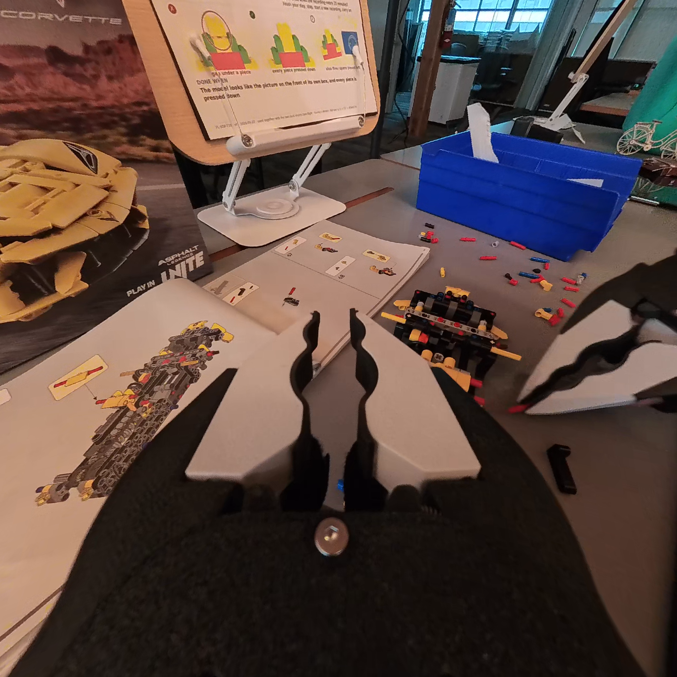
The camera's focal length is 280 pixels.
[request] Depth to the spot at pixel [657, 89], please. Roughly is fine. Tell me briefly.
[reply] I'd say 87 cm.
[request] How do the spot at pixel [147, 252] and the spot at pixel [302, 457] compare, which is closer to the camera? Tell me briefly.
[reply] Pretty sure it's the spot at pixel [302, 457].
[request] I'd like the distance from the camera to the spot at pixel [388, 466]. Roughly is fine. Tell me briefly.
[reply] It's about 7 cm away.
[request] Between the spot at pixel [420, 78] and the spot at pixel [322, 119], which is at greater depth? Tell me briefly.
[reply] The spot at pixel [420, 78] is the more distant one.
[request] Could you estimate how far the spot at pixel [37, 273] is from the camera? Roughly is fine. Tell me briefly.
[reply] About 24 cm from the camera.
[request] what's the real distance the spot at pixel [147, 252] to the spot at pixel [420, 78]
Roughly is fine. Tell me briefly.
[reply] Close to 476 cm.
